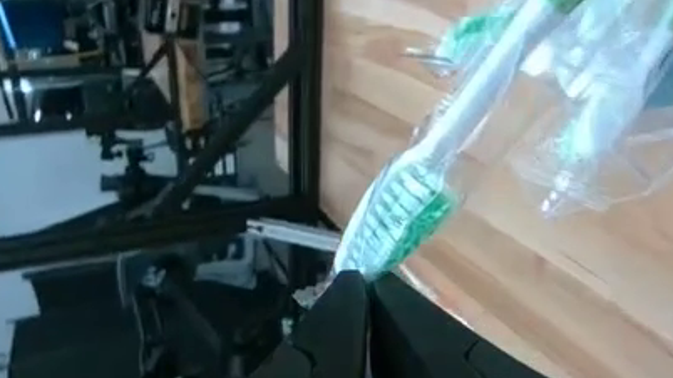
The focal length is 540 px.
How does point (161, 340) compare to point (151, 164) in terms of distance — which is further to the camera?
point (151, 164)

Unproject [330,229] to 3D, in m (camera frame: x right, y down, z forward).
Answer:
(-0.009, 0.058, 0.768)

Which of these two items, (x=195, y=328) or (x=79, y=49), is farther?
(x=79, y=49)

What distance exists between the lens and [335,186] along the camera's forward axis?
2.372 ft

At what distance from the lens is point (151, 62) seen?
1864mm

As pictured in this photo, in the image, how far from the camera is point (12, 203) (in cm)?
352.4

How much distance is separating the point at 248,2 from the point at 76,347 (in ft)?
7.361

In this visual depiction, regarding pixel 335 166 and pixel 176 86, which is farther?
pixel 176 86

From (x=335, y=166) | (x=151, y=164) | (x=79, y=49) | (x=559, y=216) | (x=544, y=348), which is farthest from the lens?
(x=79, y=49)

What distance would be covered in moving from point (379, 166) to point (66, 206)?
362.0 centimetres

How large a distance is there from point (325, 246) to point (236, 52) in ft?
8.003

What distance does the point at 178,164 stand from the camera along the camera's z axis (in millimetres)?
1917

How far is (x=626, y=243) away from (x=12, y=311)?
156.91 inches

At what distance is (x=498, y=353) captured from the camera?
70 mm

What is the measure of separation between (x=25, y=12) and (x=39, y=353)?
6.360 feet

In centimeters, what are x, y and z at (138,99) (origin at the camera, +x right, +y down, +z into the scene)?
(-75.7, -34.1, 206.5)

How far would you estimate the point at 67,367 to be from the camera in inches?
118.44

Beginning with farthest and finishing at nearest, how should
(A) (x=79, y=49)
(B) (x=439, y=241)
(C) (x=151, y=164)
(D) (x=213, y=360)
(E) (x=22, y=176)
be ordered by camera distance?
(E) (x=22, y=176)
(A) (x=79, y=49)
(C) (x=151, y=164)
(D) (x=213, y=360)
(B) (x=439, y=241)

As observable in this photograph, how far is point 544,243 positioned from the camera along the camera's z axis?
0.395m

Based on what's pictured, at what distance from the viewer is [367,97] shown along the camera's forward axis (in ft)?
2.004

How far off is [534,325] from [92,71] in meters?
3.135

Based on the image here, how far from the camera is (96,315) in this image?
351.5cm

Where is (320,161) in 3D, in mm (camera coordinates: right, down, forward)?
(-22, -38, 760)
